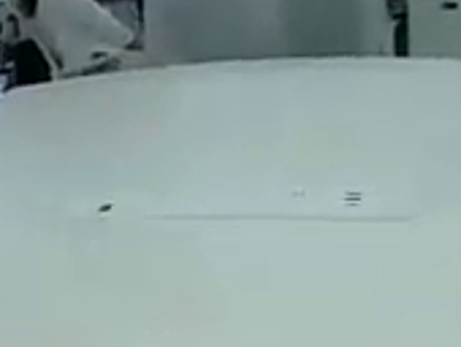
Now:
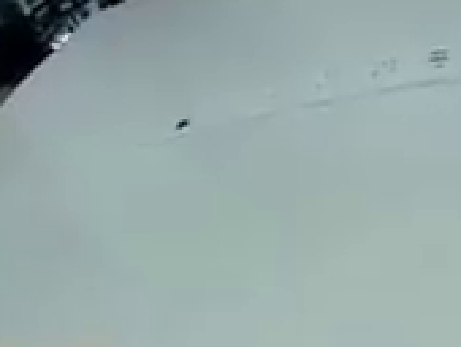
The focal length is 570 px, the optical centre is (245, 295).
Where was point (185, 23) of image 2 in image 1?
[112, 116]
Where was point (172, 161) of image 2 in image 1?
[88, 238]
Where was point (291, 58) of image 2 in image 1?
[215, 171]
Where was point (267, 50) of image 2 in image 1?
[192, 159]
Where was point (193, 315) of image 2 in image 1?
out of view
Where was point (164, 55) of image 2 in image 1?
[88, 141]
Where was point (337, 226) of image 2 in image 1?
[253, 321]
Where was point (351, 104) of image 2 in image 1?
[270, 221]
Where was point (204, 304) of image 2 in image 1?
out of view
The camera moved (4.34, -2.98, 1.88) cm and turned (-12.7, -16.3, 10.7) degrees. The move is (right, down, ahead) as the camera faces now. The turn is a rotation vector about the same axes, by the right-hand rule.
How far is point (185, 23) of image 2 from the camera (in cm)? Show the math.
Match in image 1: (112, 116)
Lens distortion: too large to triangulate
Depth by eye ≈ 67.8 cm
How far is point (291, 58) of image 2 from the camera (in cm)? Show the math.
Match in image 1: (215, 171)
Lens distortion: too large to triangulate
Depth by eye ≈ 45.4 cm
